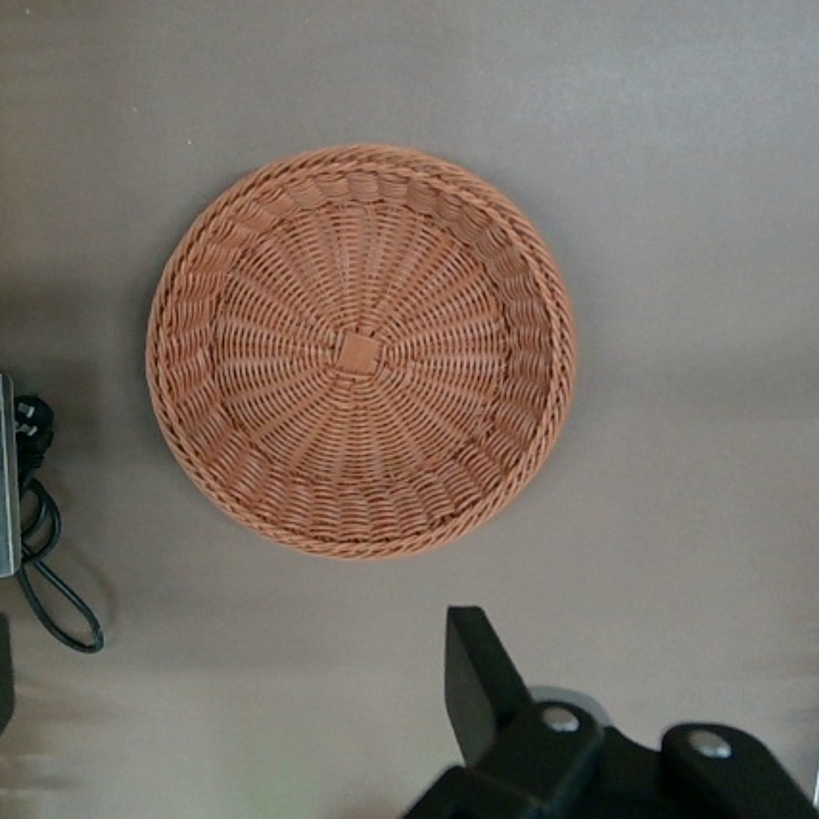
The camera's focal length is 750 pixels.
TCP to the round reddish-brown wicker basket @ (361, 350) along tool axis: 0.392 metres.
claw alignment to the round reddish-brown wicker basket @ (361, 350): Right by 0.038 metres, then up by 0.001 metres.
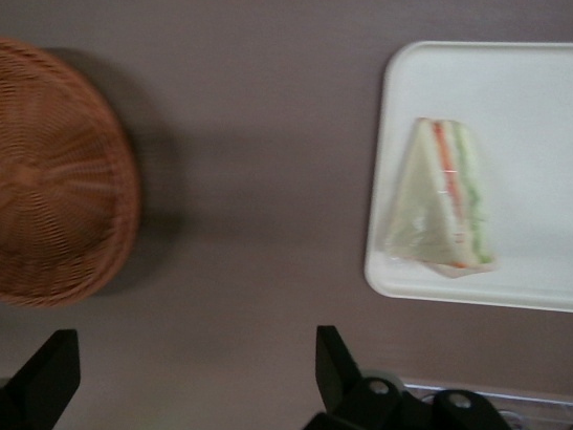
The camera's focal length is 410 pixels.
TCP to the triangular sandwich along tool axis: 0.261 metres.
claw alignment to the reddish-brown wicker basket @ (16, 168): Left by 0.261 metres, then up by 0.031 metres.
